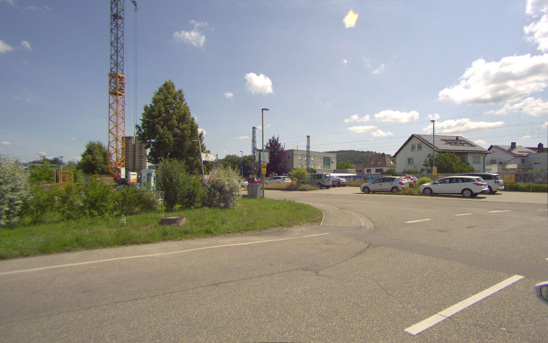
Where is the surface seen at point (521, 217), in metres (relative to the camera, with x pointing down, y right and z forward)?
(1.59, 9.23, 10.55)

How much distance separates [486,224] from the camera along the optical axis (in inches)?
362

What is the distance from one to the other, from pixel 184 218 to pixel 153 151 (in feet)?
73.7

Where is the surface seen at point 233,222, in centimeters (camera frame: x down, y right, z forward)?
(155, -141, 929)

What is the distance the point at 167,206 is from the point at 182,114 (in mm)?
18043

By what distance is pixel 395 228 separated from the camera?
873 cm

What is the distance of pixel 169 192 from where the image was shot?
13.5 metres

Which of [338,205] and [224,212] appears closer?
[224,212]

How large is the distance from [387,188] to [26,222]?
23.8m

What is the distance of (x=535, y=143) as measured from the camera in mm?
66928

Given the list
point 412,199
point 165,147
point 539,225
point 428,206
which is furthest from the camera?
point 165,147

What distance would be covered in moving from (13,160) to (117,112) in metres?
28.7

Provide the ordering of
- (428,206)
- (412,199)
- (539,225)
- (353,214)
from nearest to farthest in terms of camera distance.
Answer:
(539,225), (353,214), (428,206), (412,199)

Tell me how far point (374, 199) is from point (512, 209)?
7.53m

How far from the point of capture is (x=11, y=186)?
30.7 feet

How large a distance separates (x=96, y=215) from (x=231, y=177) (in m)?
6.43

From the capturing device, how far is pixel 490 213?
11.9 m

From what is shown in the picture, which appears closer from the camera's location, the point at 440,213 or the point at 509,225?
the point at 509,225

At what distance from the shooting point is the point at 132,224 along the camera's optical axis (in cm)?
873

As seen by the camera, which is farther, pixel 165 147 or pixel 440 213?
pixel 165 147

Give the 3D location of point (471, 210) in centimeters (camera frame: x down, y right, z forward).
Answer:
(162, 895, 1287)

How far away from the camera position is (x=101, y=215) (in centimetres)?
1127

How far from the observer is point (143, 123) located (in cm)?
2832
